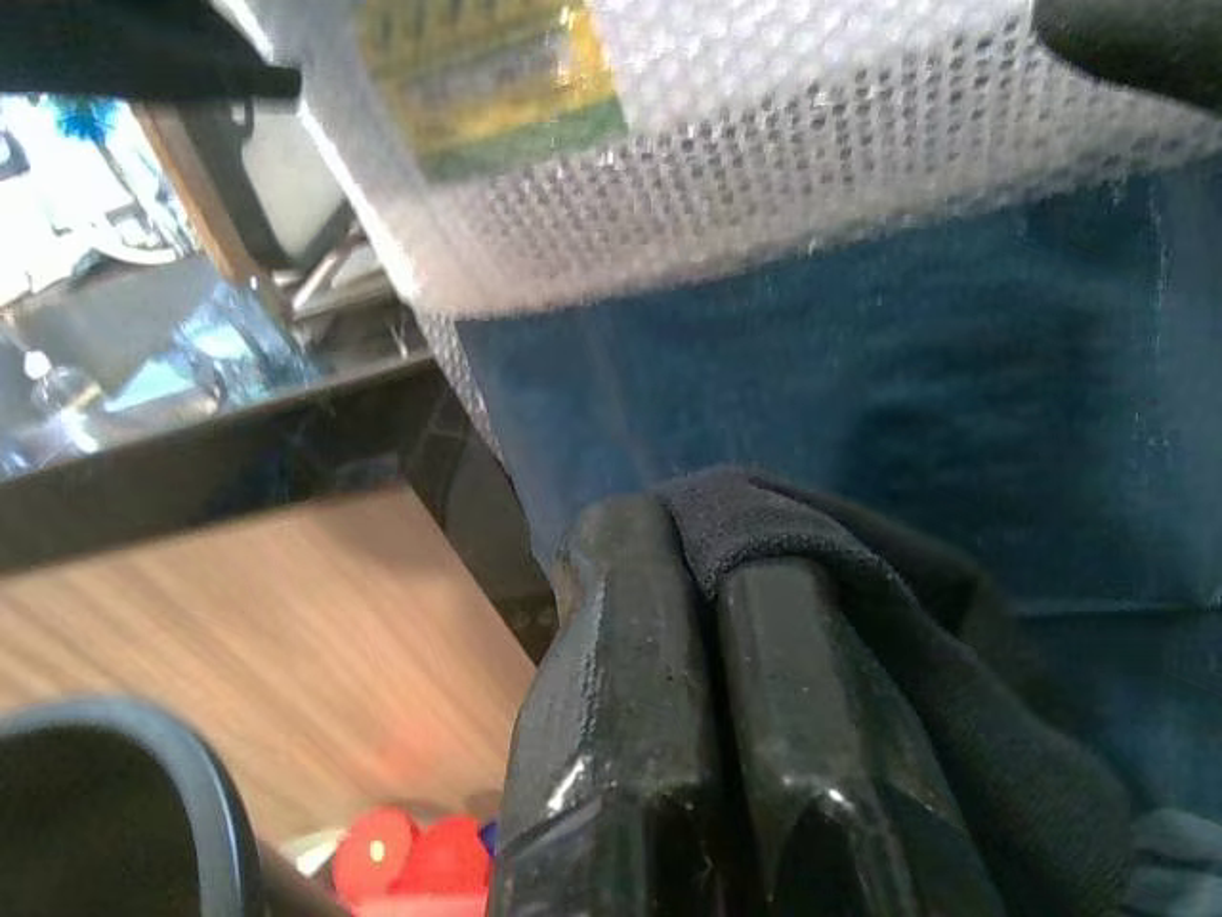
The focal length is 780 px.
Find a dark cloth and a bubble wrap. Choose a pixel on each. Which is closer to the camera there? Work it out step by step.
Dark cloth: pixel (1045, 810), depth ≈ 9.0 cm
Bubble wrap: pixel (799, 125), depth ≈ 26.0 cm
Depths: 9.0 < 26.0
Answer: dark cloth
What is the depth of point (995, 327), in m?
0.309
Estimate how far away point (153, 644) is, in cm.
78.7
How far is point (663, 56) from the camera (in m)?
0.251
